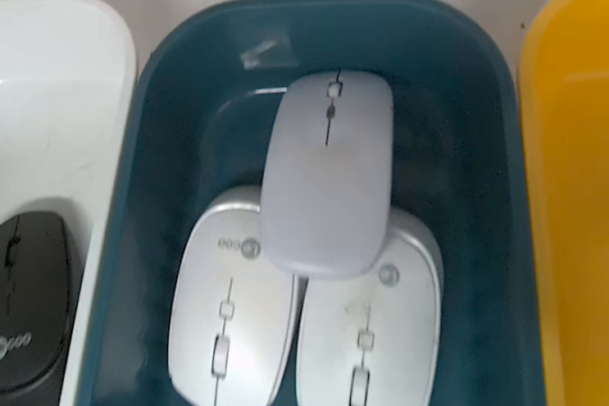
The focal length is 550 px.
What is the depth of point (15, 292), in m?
0.272
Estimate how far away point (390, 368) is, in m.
0.229
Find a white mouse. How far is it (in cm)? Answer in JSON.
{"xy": [372, 317], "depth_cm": 23.3}
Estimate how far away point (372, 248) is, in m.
0.225
